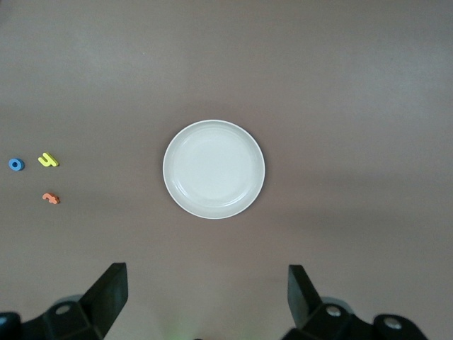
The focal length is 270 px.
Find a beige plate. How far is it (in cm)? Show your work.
Position in the image: (214, 169)
Endpoints: (163, 169), (265, 169)
Size in the image = 265 - 163 = 102 px
Actual size ~ 20.0 cm
Distance = focal length * actual size / size in the image = 270 * 20.0 / 102 = 52.9 cm
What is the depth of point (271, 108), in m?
0.527
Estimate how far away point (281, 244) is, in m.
0.592
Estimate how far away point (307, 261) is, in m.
0.599
